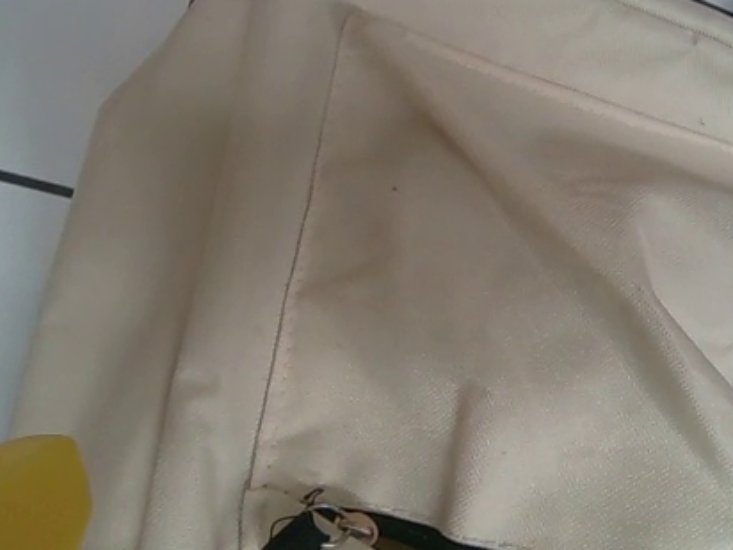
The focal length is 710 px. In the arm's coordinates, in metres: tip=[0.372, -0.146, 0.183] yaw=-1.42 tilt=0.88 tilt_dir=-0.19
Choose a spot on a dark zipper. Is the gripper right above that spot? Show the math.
Dark zipper: at (303, 536)
Where the gripper would land: (283, 471)
Error right in the picture: about 0.003 m
Error up in the picture: about -0.015 m
Picture right, in the arm's axes = (cos(yaw), sin(yaw)) = (cos(-1.42), sin(-1.42)) = (0.150, -0.989)
Picture up, in the arm's axes = (-sin(yaw), cos(yaw)) = (0.989, 0.150)
Move = error right * picture right + error up * picture up = 0.003 * (0.150, -0.989) + (-0.015) * (0.989, 0.150) = (-0.014, -0.005) m
Goal = tip + move = (0.372, -0.146) + (-0.014, -0.005) = (0.358, -0.151) m
Distance to move = sqrt((-0.014)^2 + (-0.005)^2) = 0.015 m
Lined up (within 0.02 m)? 0.015 < 0.02, so yes
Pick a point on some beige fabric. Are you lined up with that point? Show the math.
Beige fabric: at (465, 234)
Where the gripper would land: (283, 471)
Error right in the picture: about 0.047 m
Error up in the picture: about 0.067 m
Picture right, in the arm's axes = (cos(yaw), sin(yaw)) = (cos(-1.42), sin(-1.42)) = (0.150, -0.989)
Picture up, in the arm's axes = (-sin(yaw), cos(yaw)) = (0.989, 0.150)
Move = error right * picture right + error up * picture up = 0.047 * (0.150, -0.989) + 0.067 * (0.989, 0.150) = (0.073, -0.036) m
Goal = tip + move = (0.372, -0.146) + (0.073, -0.036) = (0.445, -0.182) m
Distance to move = sqrt(0.073^2 + (-0.036)^2) = 0.081 m
Lined up (within 0.02 m)? 0.081 >= 0.02, so no
